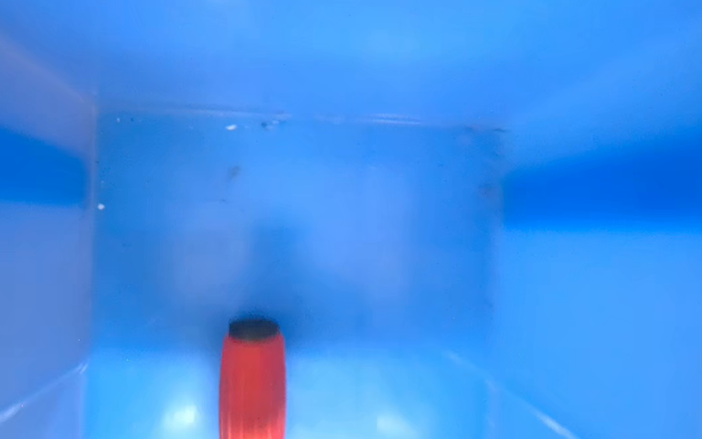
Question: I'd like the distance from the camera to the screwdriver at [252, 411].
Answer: Somewhere near 117 millimetres.

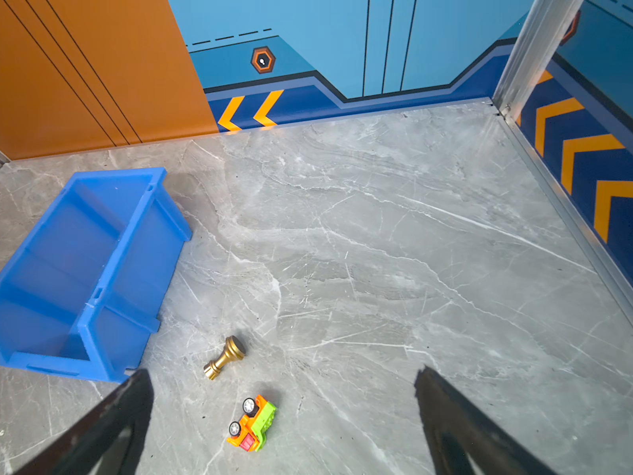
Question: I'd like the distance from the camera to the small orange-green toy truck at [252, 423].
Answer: Somewhere near 262 millimetres.

